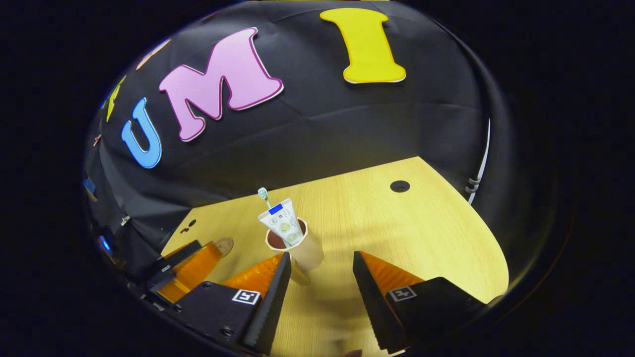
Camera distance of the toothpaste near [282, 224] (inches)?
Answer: roughly 7.8 in
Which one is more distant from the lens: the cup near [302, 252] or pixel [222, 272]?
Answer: pixel [222, 272]
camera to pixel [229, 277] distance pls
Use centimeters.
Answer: roughly 28.2 cm
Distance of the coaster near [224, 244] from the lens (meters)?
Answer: roughly 0.399 m
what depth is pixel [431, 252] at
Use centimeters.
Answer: roughly 20.7 cm
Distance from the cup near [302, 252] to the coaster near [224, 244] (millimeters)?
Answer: roughly 331 mm
